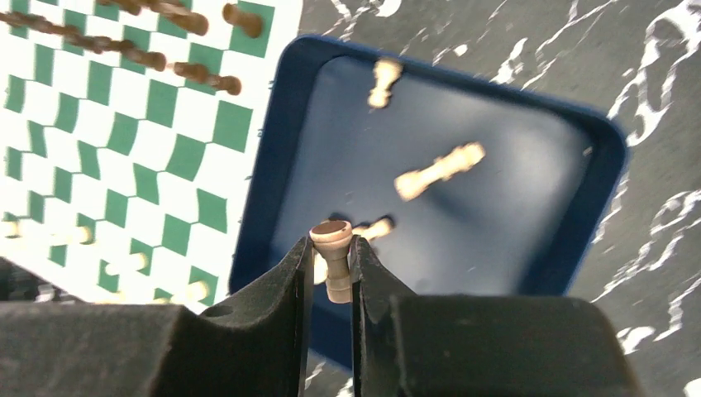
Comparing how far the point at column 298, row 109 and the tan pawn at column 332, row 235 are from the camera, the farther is the point at column 298, row 109.
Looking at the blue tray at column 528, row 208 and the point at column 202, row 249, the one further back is the point at column 202, row 249.
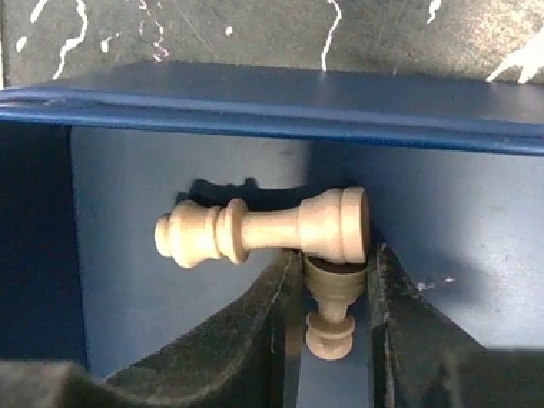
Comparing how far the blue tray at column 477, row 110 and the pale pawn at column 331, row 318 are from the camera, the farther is the pale pawn.
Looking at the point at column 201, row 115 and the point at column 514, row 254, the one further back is the point at column 514, row 254.
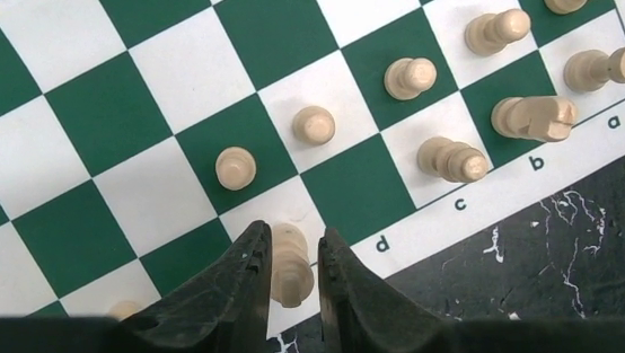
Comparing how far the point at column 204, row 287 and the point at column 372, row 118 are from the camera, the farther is the point at column 372, row 118.
